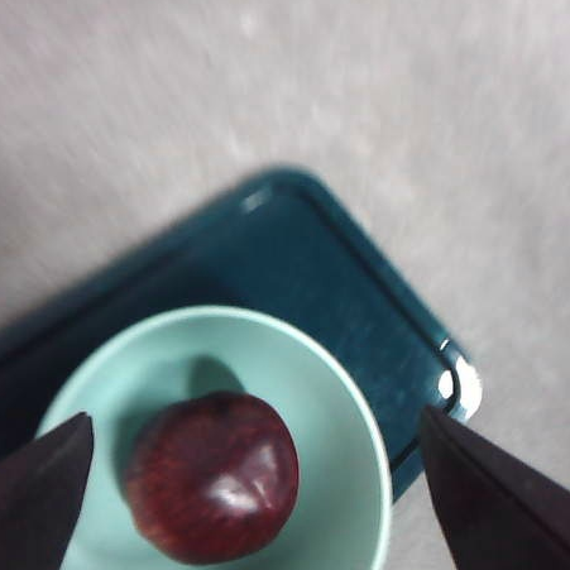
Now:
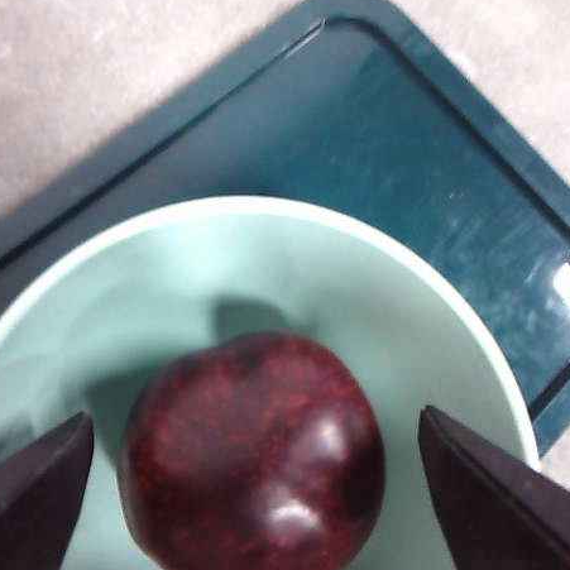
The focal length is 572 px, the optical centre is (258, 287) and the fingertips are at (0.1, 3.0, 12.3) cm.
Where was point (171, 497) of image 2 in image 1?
[172, 485]
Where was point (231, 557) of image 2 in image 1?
[206, 522]
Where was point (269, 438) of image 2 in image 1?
[232, 453]
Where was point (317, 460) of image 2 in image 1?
[260, 467]
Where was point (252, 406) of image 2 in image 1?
[223, 432]
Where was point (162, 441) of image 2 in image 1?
[168, 451]
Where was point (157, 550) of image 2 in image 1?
[160, 518]
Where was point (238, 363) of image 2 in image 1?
[215, 408]
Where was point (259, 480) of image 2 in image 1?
[226, 477]
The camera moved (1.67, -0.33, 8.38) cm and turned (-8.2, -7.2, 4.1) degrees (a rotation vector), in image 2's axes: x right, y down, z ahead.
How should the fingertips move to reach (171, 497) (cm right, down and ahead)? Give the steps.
Same point in image 1: (172, 485)
Lens distortion: small
With the camera's turn undone = (172, 485) rotated by (8.2, 7.2, -4.1) degrees = (257, 398)
Parallax in y = 398 - 497 = -99 px
Pixels from centre = 398 - 287 = 111 px
Depth = (focal length * move down - pixels from centre * move ahead) / parallax = (572 * (-0.33) - 111 * 8.38) / (-99) = (-188.76 - 930.18) / (-99) = -1118.94 / (-99) = 11.3 cm
Right of the camera = (x - centre x) * depth / focal length = (171 - 258) * 11.3 / 572 = -1.7 cm
Down from the camera = (y - centre y) * depth / focal length = (497 - 287) * 11.3 / 572 = 4.1 cm
Offset = (right, down, depth) - fingertips = (-1.7, 4.1, 11.3) - (0.1, 3.0, 12.3) = (-1.8, 1.1, -1.0) cm
Between the fingers? yes
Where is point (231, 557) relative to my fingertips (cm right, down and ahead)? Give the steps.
Same point in image 1: (206, 522)
Lens distortion: small
With the camera's turn undone = (206, 522) rotated by (8.2, 7.2, -4.1) degrees = (292, 431)
Parallax in y = 431 - 557 = -126 px
Pixels from centre = 431 - 287 = 144 px
Depth = (focal length * move down - pixels from centre * move ahead) / parallax = (572 * (-0.33) - 144 * 8.38) / (-126) = (-188.76 - 1206.72) / (-126) = -1395.48 / (-126) = 11.1 cm
Right of the camera = (x - centre x) * depth / focal length = (231 - 258) * 11.1 / 572 = -0.5 cm
Down from the camera = (y - centre y) * depth / focal length = (557 - 287) * 11.1 / 572 = 5.2 cm
Offset = (right, down, depth) - fingertips = (-0.5, 5.2, 11.1) - (0.1, 3.0, 12.3) = (-0.6, 2.2, -1.2) cm
Between the fingers? maybe
